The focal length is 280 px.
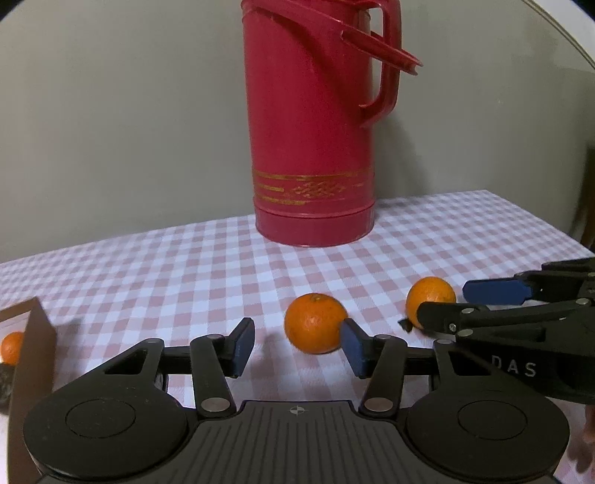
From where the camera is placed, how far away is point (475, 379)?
0.063 meters

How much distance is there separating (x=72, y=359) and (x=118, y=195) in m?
0.295

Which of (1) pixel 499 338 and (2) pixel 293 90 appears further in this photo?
(2) pixel 293 90

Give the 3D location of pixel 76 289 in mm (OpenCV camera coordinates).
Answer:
(-257, 39, 245)

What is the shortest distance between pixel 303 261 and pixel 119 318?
18.7cm

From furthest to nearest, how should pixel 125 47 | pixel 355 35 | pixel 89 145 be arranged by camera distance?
pixel 89 145 → pixel 125 47 → pixel 355 35

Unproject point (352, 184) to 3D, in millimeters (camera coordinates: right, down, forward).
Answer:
(58, -76, 283)

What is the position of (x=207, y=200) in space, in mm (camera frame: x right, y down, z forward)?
(-139, -86, 409)

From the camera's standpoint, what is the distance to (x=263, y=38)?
209 millimetres

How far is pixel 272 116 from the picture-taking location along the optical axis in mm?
252

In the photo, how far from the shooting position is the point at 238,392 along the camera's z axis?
6.00 inches

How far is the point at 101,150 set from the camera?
12.98 inches

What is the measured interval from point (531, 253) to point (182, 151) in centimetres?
50.7

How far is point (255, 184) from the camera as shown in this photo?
32.2 centimetres

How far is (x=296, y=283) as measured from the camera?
0.249m

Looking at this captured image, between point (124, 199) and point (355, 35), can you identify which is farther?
point (124, 199)

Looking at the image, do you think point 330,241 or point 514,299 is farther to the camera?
point 330,241

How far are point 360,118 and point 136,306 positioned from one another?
281 mm

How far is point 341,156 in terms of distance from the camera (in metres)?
0.263

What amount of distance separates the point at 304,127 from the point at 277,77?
0.058 meters

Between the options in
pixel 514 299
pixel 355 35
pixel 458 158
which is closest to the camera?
pixel 514 299

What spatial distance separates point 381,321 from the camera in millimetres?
200

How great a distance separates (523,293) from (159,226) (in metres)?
0.466
